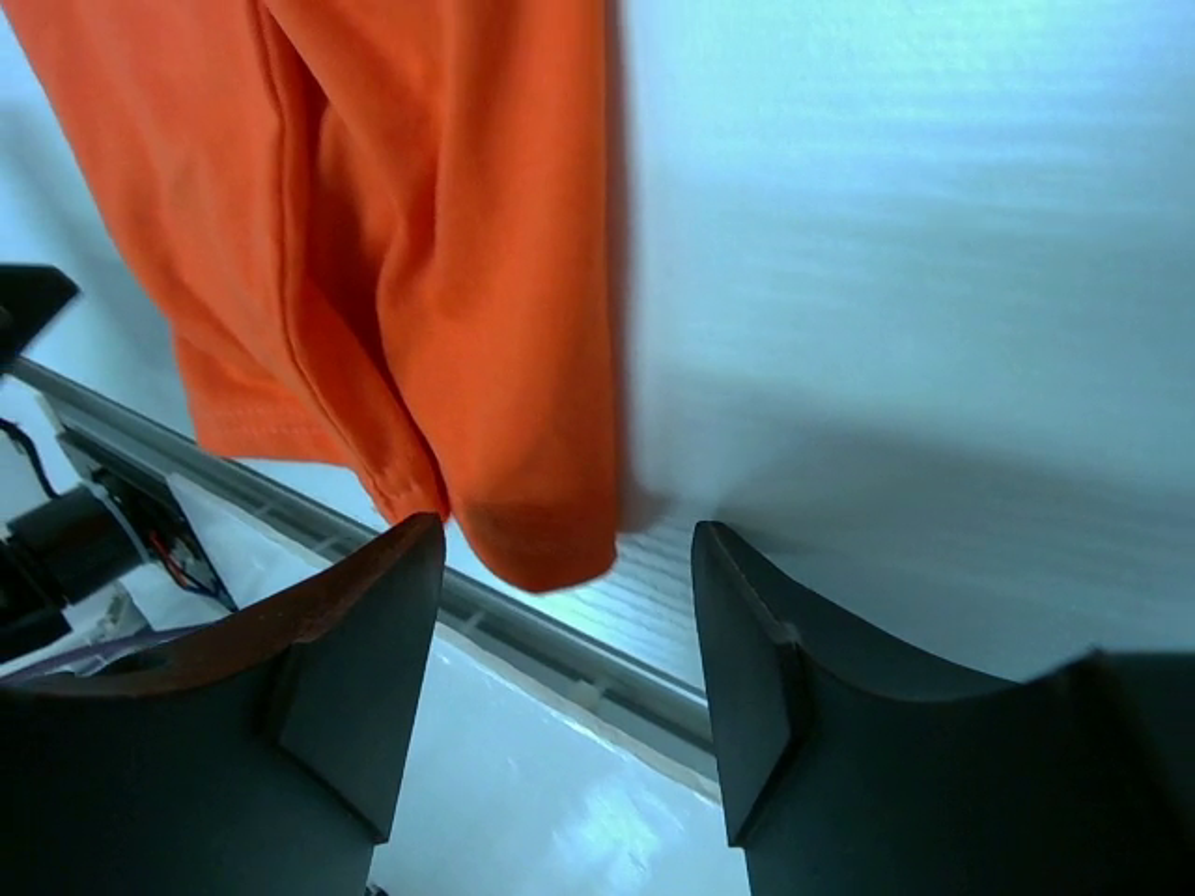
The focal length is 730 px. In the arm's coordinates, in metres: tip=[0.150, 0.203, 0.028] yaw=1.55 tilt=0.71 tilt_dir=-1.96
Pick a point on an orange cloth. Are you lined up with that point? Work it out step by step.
Orange cloth: pixel (350, 191)
Where the gripper would land if it went straight down: (591, 520)
Gap right in the image ≈ -0.067 m
Gap up in the image ≈ 0.056 m
Image right, in the arm's axes = (cos(yaw), sin(yaw)) = (cos(1.55), sin(1.55)) = (0.021, 1.000)
Image up, in the arm's axes = (-sin(yaw), cos(yaw)) = (-1.000, 0.021)
Move = gap right × image right + gap up × image up = -0.067 × (0.021, 1.000) + 0.056 × (-1.000, 0.021) = (-0.057, -0.066) m
Goal = tip + move = (0.150, 0.203) + (-0.057, -0.066) = (0.093, 0.137) m
Distance to move = √((-0.057)² + (-0.066)²) = 0.087 m
Lined up (within 0.02 m)? 0.087 ≥ 0.02, so no
